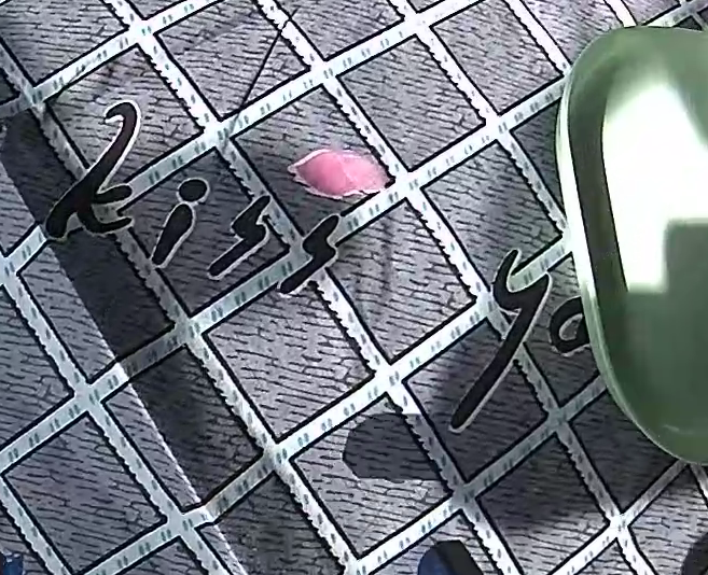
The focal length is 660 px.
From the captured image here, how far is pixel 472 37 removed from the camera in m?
0.228

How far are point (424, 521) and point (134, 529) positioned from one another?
0.091m

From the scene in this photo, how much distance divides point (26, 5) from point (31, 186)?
70 mm

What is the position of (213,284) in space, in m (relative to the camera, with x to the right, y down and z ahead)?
(-0.042, -0.001, 0.200)

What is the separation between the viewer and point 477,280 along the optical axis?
21.6 centimetres

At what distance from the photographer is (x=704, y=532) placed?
0.735ft

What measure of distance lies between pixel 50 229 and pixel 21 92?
5.1 centimetres

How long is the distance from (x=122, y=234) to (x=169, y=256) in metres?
0.017

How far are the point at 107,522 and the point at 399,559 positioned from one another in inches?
3.65

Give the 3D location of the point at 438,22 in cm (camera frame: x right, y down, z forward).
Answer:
(3.3, -9.5, 22.6)

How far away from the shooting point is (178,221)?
200mm

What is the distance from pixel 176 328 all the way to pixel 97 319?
0.95 inches

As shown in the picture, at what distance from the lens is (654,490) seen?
221 mm

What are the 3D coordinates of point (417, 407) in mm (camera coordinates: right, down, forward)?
(20, 37, 207)

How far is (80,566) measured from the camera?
177 millimetres

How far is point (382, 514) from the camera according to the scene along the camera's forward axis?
20.0 centimetres

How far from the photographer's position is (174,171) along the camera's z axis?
0.662ft

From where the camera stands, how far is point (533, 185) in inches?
8.84
